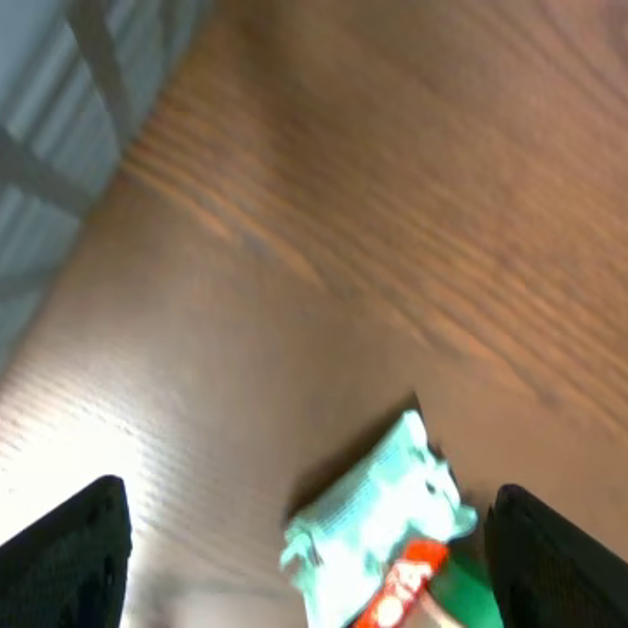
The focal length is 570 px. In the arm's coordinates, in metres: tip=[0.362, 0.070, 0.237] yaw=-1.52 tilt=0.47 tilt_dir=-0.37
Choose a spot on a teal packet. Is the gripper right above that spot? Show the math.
Teal packet: at (389, 505)
Where the gripper would land: (218, 358)
Error right in the picture ≈ 0.098 m
Error up in the picture ≈ -0.084 m
Picture right, in the arm's axes = (cos(yaw), sin(yaw)) = (cos(-1.52), sin(-1.52)) = (0.051, -0.999)
Picture up, in the arm's axes = (-sin(yaw), cos(yaw)) = (0.999, 0.051)
Move = error right × picture right + error up × picture up = 0.098 × (0.051, -0.999) + (-0.084) × (0.999, 0.051) = (-0.079, -0.102) m
New position = tip + move = (0.362, 0.070) + (-0.079, -0.102) = (0.283, -0.032) m
Length of the move = √((-0.079)² + (-0.102)²) = 0.129 m
Lined up (within 0.02 m)? 0.129 ≥ 0.02, so no
